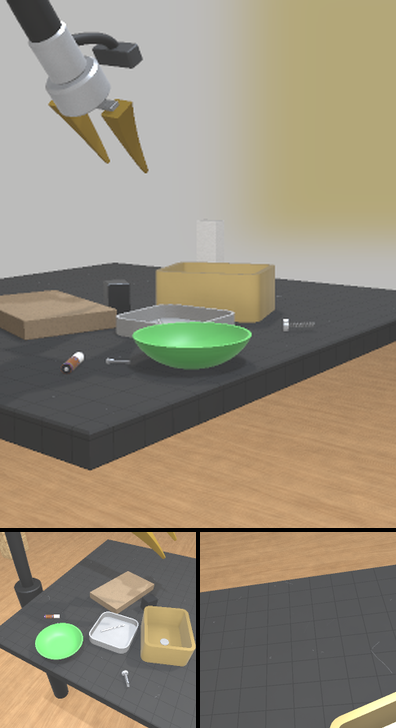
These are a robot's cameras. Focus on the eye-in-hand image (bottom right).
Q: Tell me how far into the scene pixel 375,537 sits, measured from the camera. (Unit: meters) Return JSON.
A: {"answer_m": 1.859}
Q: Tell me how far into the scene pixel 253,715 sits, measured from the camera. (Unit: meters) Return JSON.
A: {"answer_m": 0.347}
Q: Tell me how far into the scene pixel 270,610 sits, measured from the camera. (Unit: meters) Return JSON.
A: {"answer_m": 0.461}
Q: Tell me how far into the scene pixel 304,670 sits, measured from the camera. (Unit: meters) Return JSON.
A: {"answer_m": 0.382}
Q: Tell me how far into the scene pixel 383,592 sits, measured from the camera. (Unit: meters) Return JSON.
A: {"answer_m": 0.458}
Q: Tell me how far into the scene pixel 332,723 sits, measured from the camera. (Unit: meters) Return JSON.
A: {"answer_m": 0.270}
